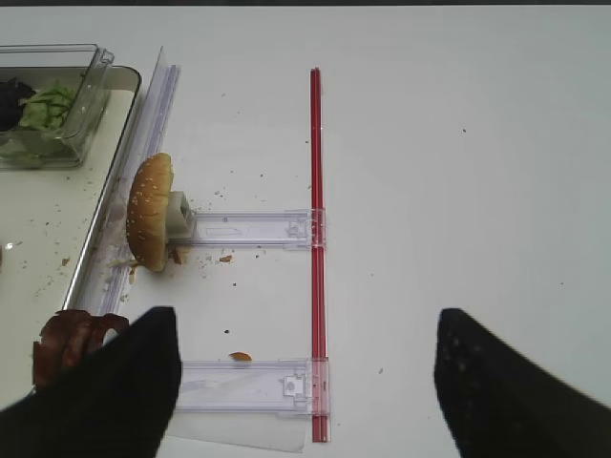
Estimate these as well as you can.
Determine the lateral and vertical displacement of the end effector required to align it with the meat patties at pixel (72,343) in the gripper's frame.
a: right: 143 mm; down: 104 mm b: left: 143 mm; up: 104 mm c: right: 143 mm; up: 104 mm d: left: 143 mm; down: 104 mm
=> d: left: 143 mm; down: 104 mm
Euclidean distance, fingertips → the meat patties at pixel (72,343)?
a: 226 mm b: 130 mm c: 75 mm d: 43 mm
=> a: 226 mm
